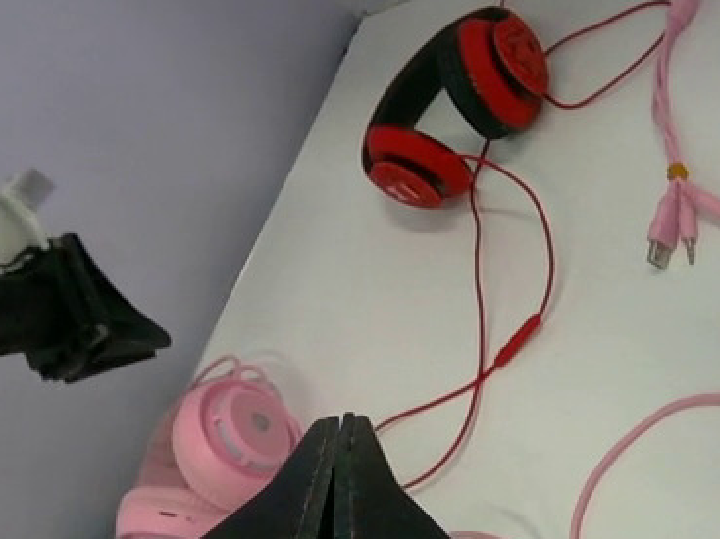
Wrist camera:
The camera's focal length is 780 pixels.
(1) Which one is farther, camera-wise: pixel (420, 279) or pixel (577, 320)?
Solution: pixel (420, 279)
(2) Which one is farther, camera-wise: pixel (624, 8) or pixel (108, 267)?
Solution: pixel (108, 267)
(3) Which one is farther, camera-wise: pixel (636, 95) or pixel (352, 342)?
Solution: pixel (352, 342)
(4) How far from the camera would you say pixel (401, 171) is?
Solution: 57 centimetres
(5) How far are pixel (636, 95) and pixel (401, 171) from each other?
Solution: 17 centimetres
